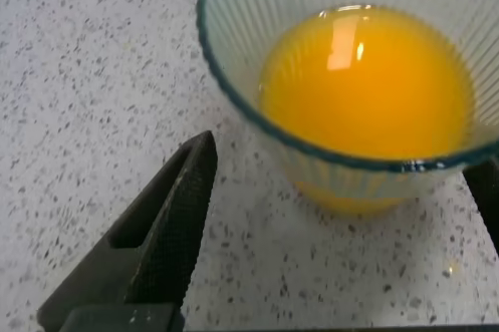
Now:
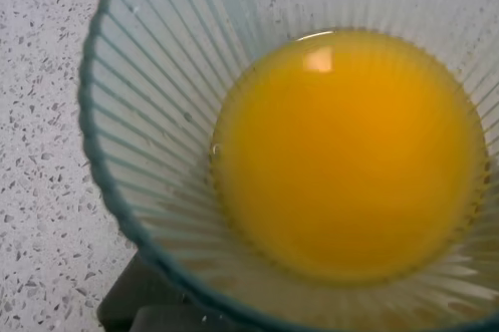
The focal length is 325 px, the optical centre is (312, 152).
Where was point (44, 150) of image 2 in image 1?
[93, 97]
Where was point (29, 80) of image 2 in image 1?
[74, 38]
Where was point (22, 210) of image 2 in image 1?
[78, 146]
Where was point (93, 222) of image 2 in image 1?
[141, 155]
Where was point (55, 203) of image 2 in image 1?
[106, 140]
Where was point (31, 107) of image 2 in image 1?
[78, 61]
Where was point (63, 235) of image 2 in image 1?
[115, 165]
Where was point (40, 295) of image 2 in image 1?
[100, 213]
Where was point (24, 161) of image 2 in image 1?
[76, 106]
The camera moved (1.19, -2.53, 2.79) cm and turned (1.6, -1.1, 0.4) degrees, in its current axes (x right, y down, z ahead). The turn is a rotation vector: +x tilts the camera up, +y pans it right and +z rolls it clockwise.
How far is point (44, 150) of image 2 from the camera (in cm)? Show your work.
In image 1: (93, 97)
Lens distortion: small
Corrected for the turn = (93, 97) rotated by (-1.6, 1.1, -0.4) degrees = (103, 108)
Parallax in x = 103 − 44 = 59 px
Pixels from centre = 103 − 312 = -209 px
Depth = (focal length × move right − pixels from centre × move ahead) / parallax = (325 × 1.19 − (-209) × 2.79) / 59 = (386.75 − (-583.11)) / 59 = 969.86 / 59 = 16.4 cm
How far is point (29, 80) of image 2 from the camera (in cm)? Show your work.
In image 1: (74, 38)
Lens distortion: small
Corrected for the turn = (74, 38) rotated by (-1.6, 1.1, -0.4) degrees = (85, 51)
Parallax in x = 85 − 29 = 56 px
Pixels from centre = 85 − 312 = -227 px
Depth = (focal length × move right − pixels from centre × move ahead) / parallax = (325 × 1.19 − (-227) × 2.79) / 56 = (386.75 − (-633.33)) / 56 = 1020.08 / 56 = 18.2 cm
